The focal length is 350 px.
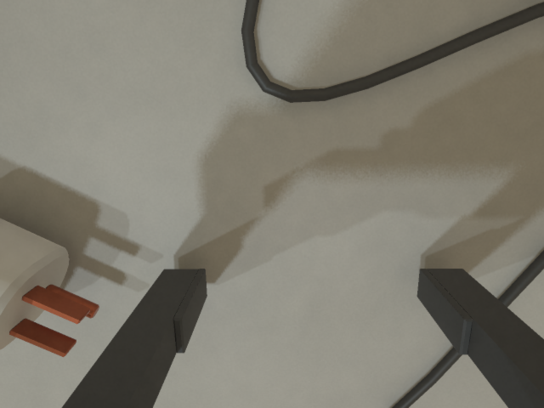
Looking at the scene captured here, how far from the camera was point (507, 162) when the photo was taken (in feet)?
0.375

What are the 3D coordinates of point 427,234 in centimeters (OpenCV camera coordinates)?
(5.3, 1.0, 12.1)

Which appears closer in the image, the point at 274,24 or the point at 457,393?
the point at 274,24

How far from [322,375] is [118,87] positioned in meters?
0.126

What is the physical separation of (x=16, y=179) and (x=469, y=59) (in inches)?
5.88

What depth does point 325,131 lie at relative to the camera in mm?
113

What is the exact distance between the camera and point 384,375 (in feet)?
0.449

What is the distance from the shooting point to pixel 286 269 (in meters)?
0.126

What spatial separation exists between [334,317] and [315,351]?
0.053 feet

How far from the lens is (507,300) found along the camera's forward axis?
4.86 inches

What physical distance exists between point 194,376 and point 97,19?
0.128 m

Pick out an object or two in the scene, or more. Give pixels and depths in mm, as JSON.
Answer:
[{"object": "plug", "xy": [25, 283], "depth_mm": 98}]

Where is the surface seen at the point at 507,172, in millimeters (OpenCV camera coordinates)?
(77, -10, 115)

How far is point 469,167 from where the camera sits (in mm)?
115

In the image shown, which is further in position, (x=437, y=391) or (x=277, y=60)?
(x=437, y=391)

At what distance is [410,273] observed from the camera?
12.5 cm

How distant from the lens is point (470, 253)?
0.403 feet
